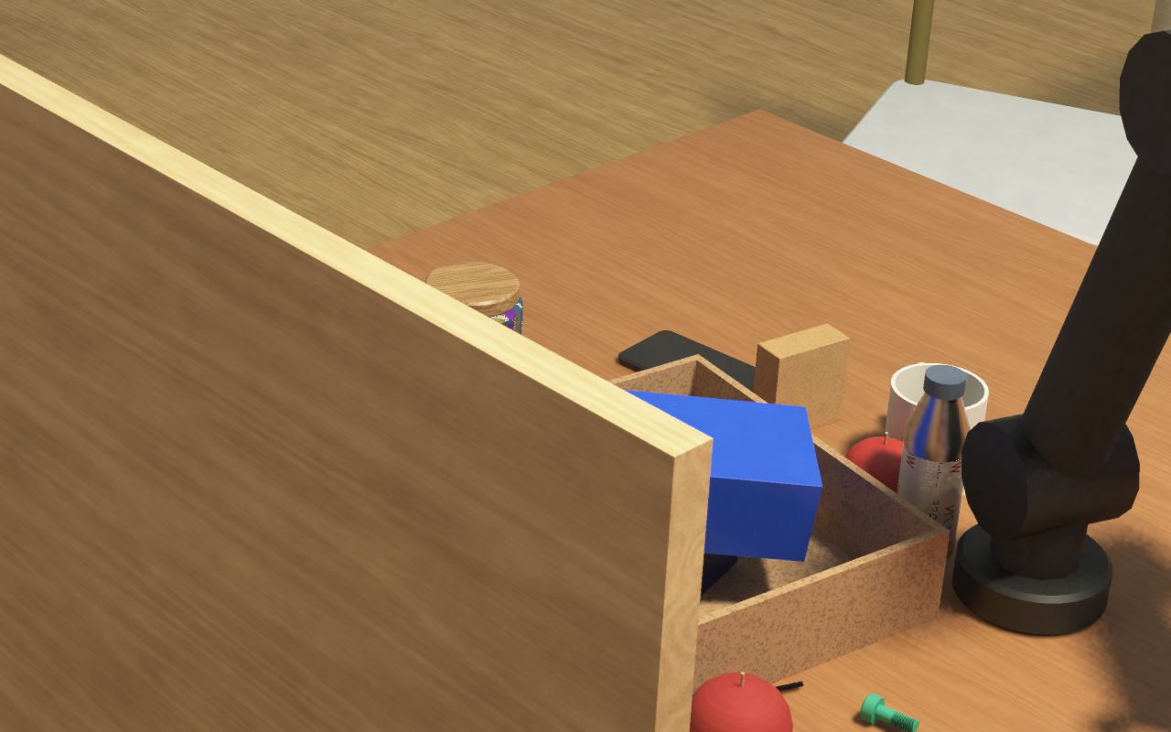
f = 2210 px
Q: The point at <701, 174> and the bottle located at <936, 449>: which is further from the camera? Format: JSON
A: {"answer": "point at <701, 174>"}
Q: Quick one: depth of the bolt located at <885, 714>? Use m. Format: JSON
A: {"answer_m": 1.48}
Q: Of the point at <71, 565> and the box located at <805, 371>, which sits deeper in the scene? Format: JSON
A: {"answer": "box located at <805, 371>"}
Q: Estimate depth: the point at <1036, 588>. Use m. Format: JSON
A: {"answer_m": 1.58}
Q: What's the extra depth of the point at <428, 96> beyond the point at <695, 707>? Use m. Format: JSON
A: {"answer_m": 2.78}
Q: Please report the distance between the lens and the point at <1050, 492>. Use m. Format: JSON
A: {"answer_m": 1.54}
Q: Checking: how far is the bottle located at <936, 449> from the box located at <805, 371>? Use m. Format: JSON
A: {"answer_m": 0.20}
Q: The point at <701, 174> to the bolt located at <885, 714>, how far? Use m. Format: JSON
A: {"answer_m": 0.91}
